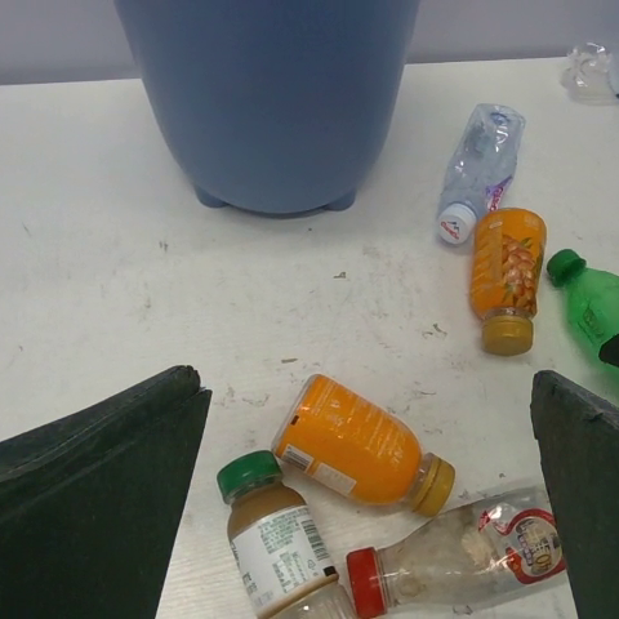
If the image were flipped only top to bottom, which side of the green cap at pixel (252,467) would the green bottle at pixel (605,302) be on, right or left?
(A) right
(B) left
A
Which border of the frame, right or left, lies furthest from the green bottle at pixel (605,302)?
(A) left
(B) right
A
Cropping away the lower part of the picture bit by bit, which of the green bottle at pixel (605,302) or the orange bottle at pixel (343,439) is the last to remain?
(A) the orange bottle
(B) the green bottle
B
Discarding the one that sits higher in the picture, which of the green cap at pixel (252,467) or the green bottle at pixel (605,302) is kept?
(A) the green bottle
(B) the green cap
B
